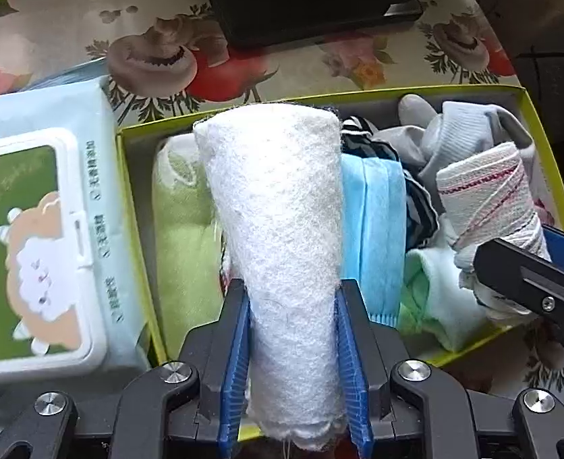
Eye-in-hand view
<question>Length of the straight line joining the open yellow-green box @ (551, 167) and the rolled white towel @ (285, 248)?
A. 36.4 centimetres B. 25.0 centimetres</question>
<answer>B</answer>
<question>How much further from the lens than the rolled white towel @ (285, 248) is the open yellow-green box @ (551, 167)?
A. 14.5 centimetres B. 45.0 centimetres C. 8.2 centimetres D. 25.6 centimetres</question>
<answer>A</answer>
<question>Is it point (384, 316) or point (314, 457) that's farther from the camera?
A. point (384, 316) B. point (314, 457)</question>
<answer>B</answer>
<question>Quick one: depth of point (189, 189)?
A. 18.6 centimetres B. 26.5 centimetres C. 13.1 centimetres</question>
<answer>A</answer>
